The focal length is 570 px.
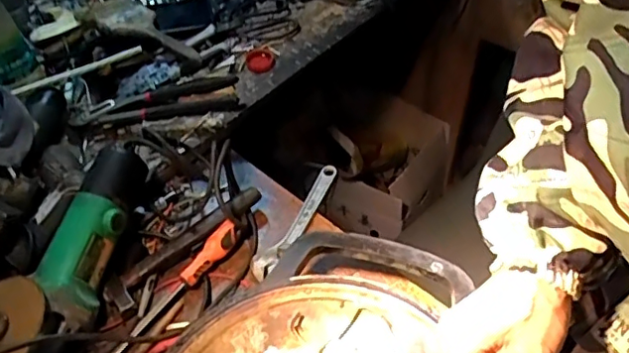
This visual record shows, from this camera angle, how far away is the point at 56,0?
1.000m

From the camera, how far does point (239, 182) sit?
0.741 m

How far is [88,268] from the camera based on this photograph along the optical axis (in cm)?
59.0

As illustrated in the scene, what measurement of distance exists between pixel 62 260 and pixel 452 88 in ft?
3.386

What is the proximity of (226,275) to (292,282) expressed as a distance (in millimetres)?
128

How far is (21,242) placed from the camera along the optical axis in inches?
24.23

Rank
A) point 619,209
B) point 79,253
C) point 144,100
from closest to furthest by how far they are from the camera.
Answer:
1. point 619,209
2. point 79,253
3. point 144,100

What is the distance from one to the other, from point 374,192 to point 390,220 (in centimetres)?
8.9

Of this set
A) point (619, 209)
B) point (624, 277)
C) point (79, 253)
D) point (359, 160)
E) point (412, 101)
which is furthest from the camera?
point (412, 101)

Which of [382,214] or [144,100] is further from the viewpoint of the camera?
[382,214]

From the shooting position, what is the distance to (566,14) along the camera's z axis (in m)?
0.413

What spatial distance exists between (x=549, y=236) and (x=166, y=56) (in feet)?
2.089

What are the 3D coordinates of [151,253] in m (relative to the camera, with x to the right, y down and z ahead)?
(-0.191, 0.090, 0.670)

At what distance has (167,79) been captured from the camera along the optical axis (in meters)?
0.816

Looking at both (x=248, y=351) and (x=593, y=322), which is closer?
(x=593, y=322)

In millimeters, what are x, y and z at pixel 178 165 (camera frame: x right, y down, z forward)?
(-178, -15, 744)

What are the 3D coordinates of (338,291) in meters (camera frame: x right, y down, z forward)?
(0.023, 0.107, 0.534)

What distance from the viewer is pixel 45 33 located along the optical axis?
2.903 feet

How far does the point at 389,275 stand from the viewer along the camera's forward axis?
64.3cm

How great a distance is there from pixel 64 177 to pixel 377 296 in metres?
0.379

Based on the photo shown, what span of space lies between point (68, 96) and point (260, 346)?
1.653 feet

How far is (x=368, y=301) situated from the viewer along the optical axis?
525 mm

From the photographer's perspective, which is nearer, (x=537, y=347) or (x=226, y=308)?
(x=537, y=347)
